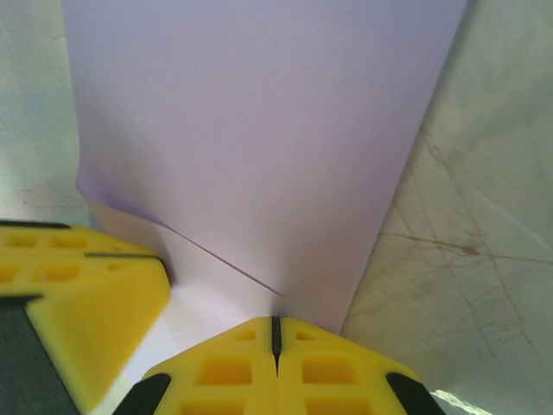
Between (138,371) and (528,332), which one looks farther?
(138,371)

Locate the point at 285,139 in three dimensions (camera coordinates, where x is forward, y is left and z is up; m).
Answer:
(0.071, -0.003, 0.014)

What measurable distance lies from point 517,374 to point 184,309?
9.2 centimetres

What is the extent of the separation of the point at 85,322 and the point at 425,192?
3.21 inches

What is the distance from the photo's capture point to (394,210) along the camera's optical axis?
0.211 feet

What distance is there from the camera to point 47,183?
0.435ft

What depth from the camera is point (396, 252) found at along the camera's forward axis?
0.067 meters

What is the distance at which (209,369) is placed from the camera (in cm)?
7.0

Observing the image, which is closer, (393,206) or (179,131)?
(393,206)

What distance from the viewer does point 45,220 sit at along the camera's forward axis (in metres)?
0.146

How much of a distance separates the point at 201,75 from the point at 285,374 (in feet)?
0.211

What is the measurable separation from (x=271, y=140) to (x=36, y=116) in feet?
0.314

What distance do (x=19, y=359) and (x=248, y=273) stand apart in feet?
0.179

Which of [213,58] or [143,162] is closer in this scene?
[213,58]

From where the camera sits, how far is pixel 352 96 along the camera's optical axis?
0.198ft

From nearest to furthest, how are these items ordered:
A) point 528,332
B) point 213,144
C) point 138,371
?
point 528,332
point 213,144
point 138,371

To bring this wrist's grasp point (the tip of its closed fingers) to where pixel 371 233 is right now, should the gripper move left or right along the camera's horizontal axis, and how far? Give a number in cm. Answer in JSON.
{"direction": "right", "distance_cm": 1.9}

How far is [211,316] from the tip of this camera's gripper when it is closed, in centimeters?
2.6

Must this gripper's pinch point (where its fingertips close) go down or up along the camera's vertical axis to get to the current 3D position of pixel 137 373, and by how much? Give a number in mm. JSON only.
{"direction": "down", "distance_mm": 42}

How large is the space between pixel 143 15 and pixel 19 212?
0.128m

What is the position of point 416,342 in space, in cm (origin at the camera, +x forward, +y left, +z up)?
(7.3, -3.1, -2.9)

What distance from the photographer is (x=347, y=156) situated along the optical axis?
0.065 m

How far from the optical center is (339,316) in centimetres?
8.1

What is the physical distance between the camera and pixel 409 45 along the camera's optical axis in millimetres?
53

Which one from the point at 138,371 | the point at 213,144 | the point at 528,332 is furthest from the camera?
the point at 138,371

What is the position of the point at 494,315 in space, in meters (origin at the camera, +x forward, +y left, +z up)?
(0.062, -0.041, -0.020)

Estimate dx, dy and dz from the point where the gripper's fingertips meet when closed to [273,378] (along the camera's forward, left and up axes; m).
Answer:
(-0.031, 0.001, 0.004)
